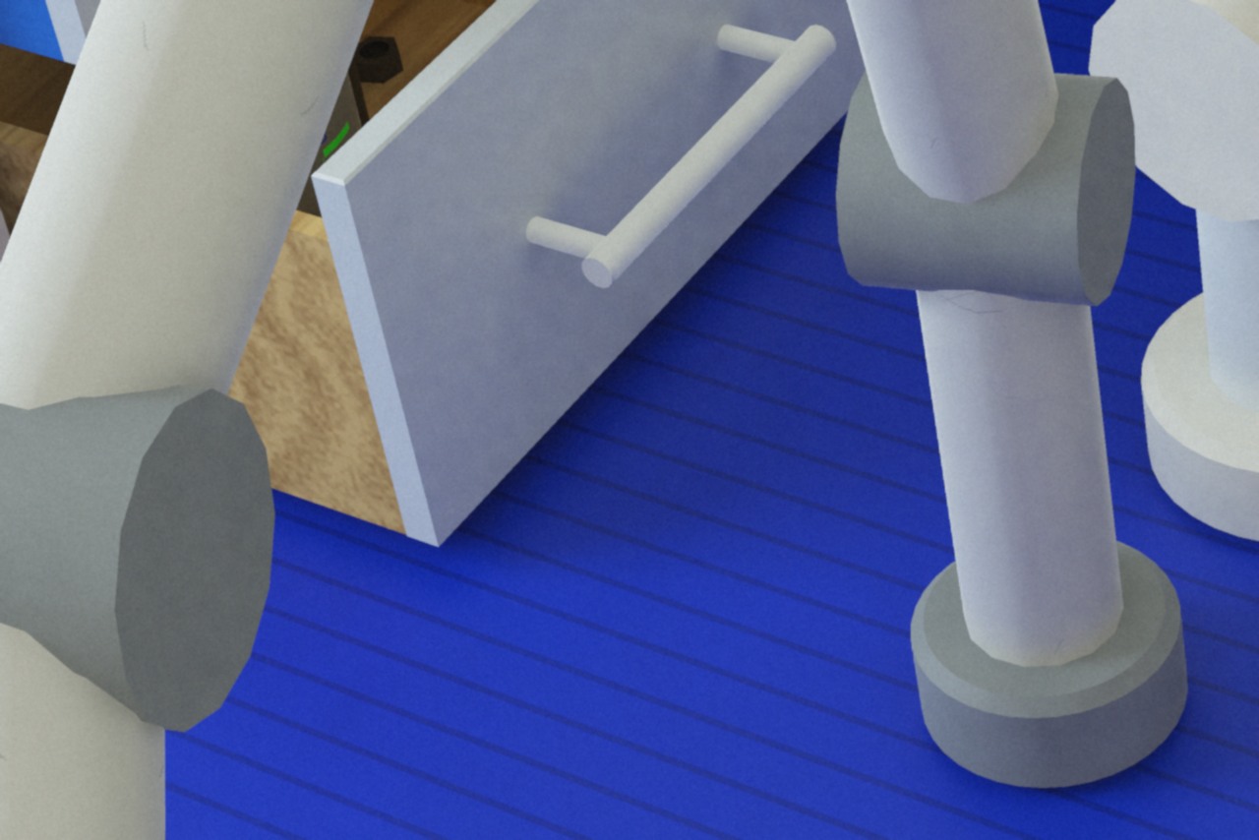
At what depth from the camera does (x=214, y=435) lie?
0.654 metres

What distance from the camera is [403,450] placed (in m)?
1.165

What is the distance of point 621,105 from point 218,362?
0.556 m

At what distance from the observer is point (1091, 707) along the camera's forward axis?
1066 millimetres

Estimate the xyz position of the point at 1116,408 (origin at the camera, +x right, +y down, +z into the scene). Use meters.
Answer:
(0.149, -0.003, 1.205)

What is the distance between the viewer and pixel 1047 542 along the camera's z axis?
1046 mm

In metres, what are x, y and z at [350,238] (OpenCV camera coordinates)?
(-0.079, -0.051, 1.114)

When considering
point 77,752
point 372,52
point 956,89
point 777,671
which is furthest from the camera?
point 372,52

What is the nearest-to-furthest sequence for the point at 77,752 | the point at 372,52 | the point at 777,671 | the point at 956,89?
the point at 77,752 → the point at 956,89 → the point at 777,671 → the point at 372,52

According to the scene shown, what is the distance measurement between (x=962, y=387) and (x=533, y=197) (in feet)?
0.676

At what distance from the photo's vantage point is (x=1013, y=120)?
95.2 cm

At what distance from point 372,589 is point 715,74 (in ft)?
0.649

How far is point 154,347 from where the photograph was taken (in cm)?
65.0

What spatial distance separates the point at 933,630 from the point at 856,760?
0.150 ft

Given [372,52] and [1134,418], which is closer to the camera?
[1134,418]

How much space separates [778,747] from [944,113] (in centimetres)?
24.3

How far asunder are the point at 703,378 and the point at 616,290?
4.2cm

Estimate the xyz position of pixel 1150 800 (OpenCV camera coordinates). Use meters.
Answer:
(0.142, 0.104, 1.080)

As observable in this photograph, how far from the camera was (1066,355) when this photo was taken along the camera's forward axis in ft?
3.322

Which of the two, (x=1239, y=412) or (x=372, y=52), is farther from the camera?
(x=372, y=52)

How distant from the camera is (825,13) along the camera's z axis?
129.3cm

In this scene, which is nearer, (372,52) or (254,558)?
(254,558)

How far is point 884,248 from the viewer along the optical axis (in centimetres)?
98.5
